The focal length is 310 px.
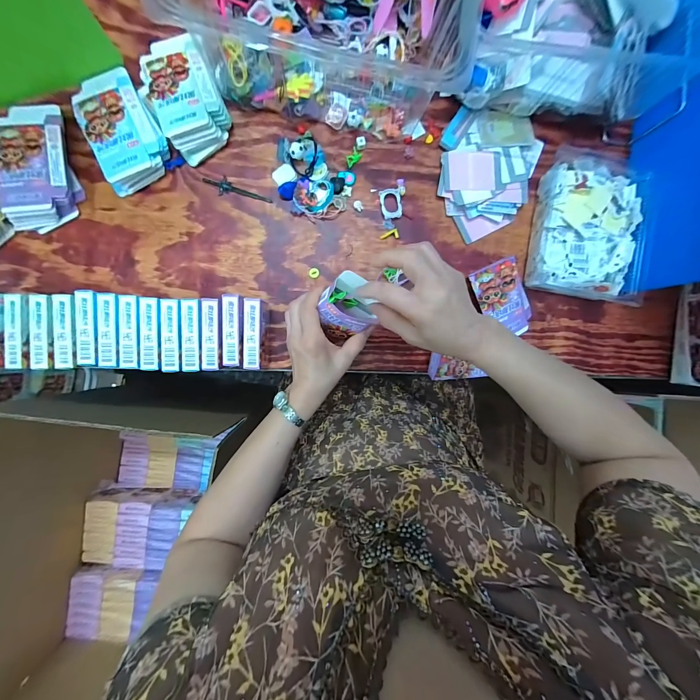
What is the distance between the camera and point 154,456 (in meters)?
0.774

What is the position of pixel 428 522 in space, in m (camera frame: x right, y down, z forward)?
(0.059, 0.129, 0.229)

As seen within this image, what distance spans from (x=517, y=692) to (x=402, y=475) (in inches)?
5.48

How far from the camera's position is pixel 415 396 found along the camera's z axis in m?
0.513

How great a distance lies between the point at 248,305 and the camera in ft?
1.299

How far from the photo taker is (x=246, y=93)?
0.428 metres

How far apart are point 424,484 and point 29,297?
50.2 cm

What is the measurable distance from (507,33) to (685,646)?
0.650 metres

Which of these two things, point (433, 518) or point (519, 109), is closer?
point (433, 518)

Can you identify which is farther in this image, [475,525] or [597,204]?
[597,204]

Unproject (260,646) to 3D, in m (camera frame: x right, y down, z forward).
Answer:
(-0.053, 0.175, 0.181)

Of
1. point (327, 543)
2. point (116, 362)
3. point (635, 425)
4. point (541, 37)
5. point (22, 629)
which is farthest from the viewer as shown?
point (22, 629)

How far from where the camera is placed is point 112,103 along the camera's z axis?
0.419 metres

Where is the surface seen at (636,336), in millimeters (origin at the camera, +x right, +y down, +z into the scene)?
(499, -24, 532)

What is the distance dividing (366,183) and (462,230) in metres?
0.170

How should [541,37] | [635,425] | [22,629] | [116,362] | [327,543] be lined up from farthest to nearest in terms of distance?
[22,629], [541,37], [116,362], [635,425], [327,543]

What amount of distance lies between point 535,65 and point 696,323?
0.471 metres

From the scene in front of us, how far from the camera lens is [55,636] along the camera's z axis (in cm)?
62.4

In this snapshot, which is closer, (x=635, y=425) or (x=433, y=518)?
(x=433, y=518)

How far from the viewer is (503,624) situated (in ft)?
0.547

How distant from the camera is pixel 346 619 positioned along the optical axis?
7.09 inches

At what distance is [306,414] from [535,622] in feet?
0.860

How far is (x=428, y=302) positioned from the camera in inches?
11.07
